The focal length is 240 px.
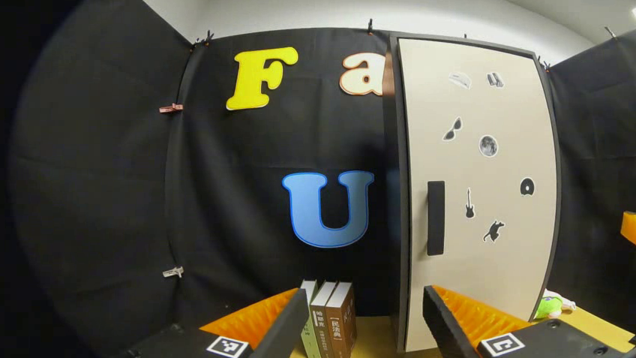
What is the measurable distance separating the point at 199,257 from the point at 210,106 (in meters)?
0.67

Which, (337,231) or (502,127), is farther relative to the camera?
(337,231)

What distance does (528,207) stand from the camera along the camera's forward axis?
0.34 meters

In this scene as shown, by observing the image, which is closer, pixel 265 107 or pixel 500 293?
pixel 500 293

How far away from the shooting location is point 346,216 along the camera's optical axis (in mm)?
854

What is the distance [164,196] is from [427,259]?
883 mm

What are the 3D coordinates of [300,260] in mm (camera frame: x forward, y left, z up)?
(860, 76, -348)

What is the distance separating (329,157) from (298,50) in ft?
1.79

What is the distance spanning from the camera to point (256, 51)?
88.6 cm

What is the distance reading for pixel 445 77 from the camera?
0.39m

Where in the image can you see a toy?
(548, 307)

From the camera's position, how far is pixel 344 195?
0.85 m

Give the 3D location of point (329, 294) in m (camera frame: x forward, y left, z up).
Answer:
(0.572, -0.018, -0.348)

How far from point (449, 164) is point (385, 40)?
822 mm

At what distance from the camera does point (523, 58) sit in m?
0.33

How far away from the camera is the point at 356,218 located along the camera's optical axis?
33.27 inches

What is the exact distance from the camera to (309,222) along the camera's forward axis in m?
0.86
